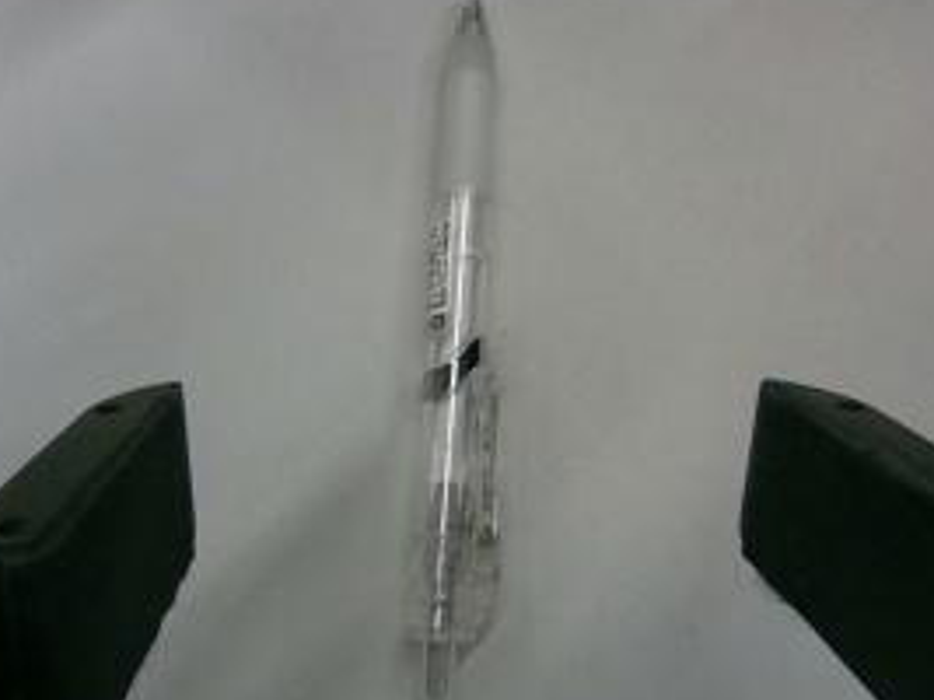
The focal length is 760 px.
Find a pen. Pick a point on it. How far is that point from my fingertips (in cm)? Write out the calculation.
Where the fingertips would meet: at (473, 422), depth ≈ 11.4 cm
Pen: at (453, 586), depth ≈ 13.0 cm
Forward = object depth - fingertip depth = 13.0 - 11.4 = 1.6 cm
Right of the fingertips ≈ -0.2 cm
Down from the fingertips ≈ 2.9 cm
Distance = √(forward² + right² + down²) = √(1.6² + (-0.2)² + 2.9²) = 3.3 cm
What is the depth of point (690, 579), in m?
0.143
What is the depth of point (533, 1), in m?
0.181
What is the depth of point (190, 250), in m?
0.154
